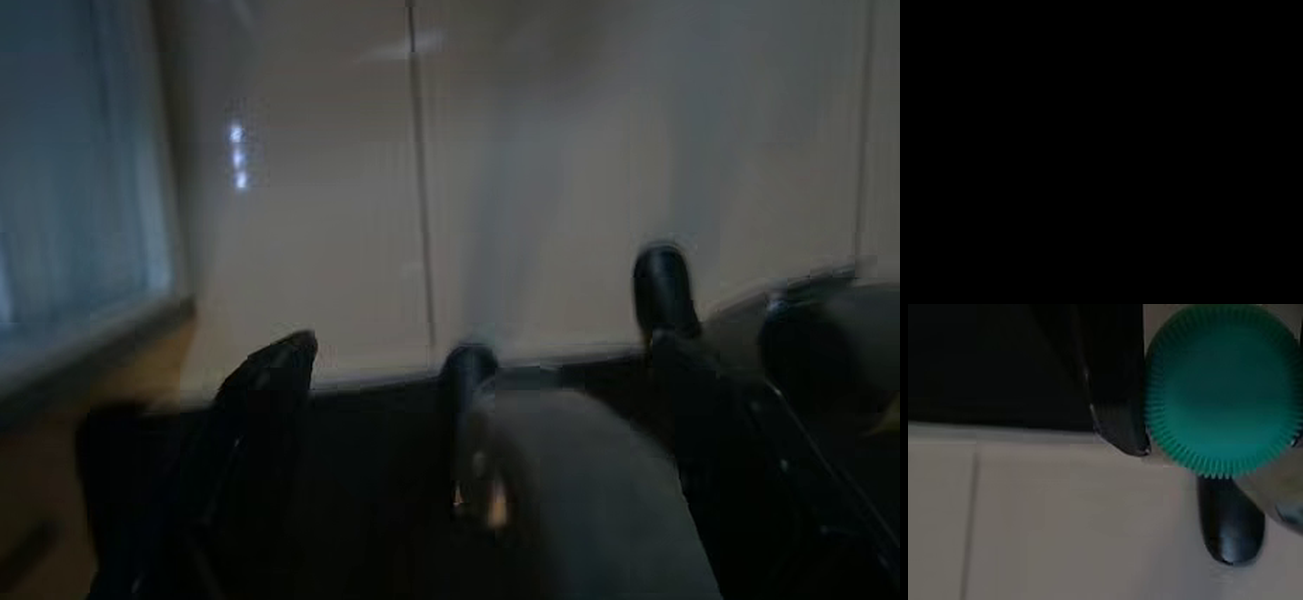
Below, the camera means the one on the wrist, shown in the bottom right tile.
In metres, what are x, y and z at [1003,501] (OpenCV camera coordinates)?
(-0.102, 0.051, 0.595)

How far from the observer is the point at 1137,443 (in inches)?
3.55

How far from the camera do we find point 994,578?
1.924 feet

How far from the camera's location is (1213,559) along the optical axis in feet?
1.861

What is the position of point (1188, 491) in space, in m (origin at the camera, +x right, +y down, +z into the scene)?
(0.084, 0.040, 0.578)

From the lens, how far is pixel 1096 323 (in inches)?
2.94

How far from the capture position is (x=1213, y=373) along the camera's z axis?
9.1 cm

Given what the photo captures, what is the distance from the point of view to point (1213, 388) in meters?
0.091

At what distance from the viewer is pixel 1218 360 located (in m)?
0.090

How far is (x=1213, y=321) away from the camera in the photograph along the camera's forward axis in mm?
90

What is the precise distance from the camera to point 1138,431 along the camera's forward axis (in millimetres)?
89

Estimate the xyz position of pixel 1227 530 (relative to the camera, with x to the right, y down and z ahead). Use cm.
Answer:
(11.9, 7.6, 55.1)

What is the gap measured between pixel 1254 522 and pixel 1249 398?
19.03 inches

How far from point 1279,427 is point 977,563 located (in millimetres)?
535
